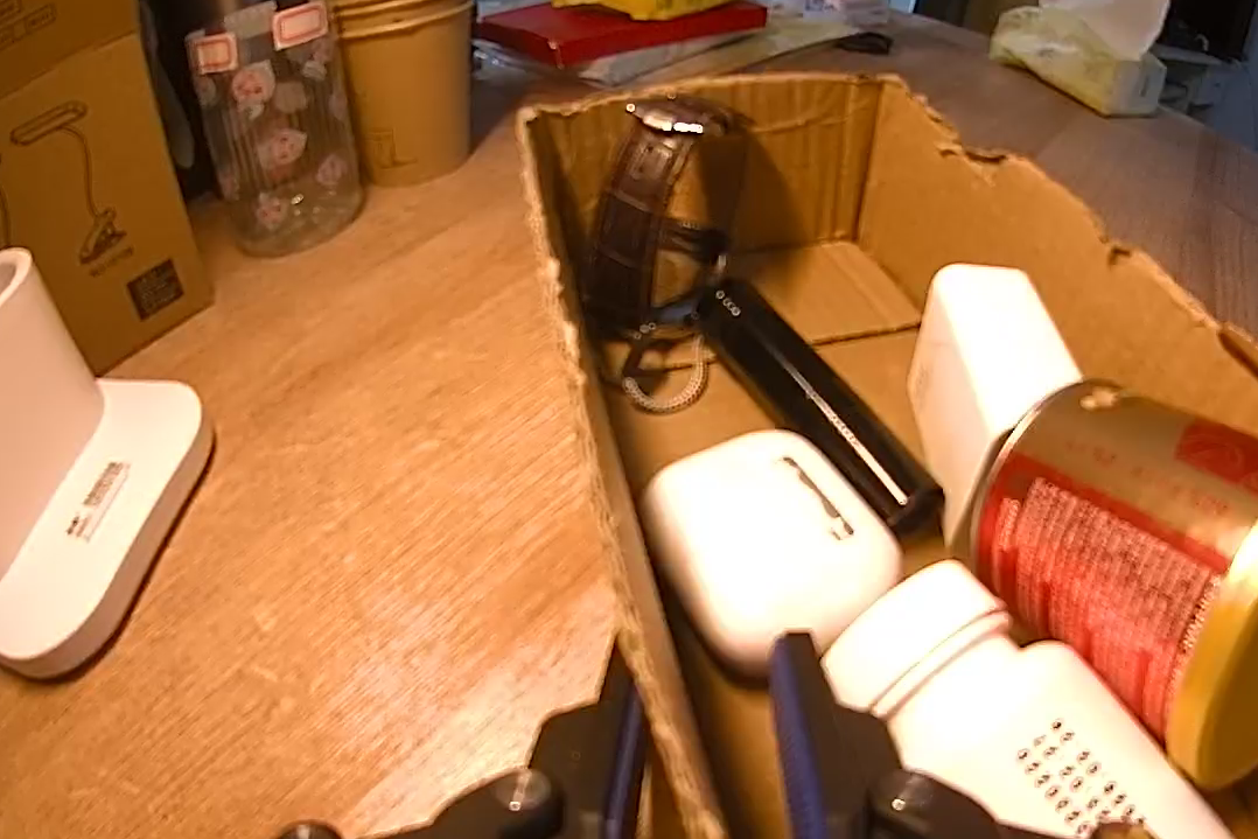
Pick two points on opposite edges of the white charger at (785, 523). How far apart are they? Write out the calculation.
Physical size ≈ 4.3 cm
Opposite edges: (684, 607), (842, 477)
Apparent size = √((842 - 684)² + (607 - 477)²) = 205 px
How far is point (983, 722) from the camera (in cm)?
9.3
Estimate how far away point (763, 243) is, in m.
0.243
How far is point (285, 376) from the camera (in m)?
0.202
